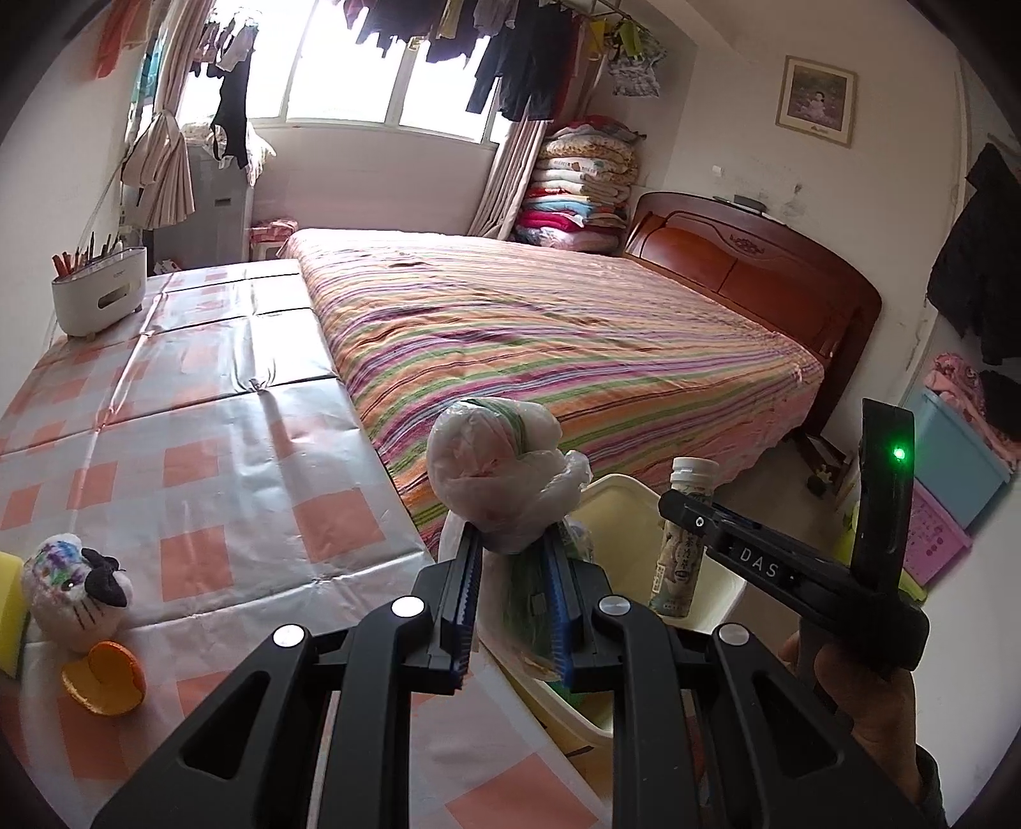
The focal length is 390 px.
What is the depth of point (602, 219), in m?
2.33
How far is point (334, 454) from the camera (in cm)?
31.0
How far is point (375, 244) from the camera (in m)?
1.05
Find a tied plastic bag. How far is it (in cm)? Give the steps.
Position in the image: (495, 472)
Endpoints: (448, 508), (558, 421)
Size in the image = √((558 − 448)² + (508 − 421)²) = 140 px
True size ≈ 4.3 cm
Depth = focal length × true size ÷ size in the image = 390 × 4.3 ÷ 140 = 12.0 cm
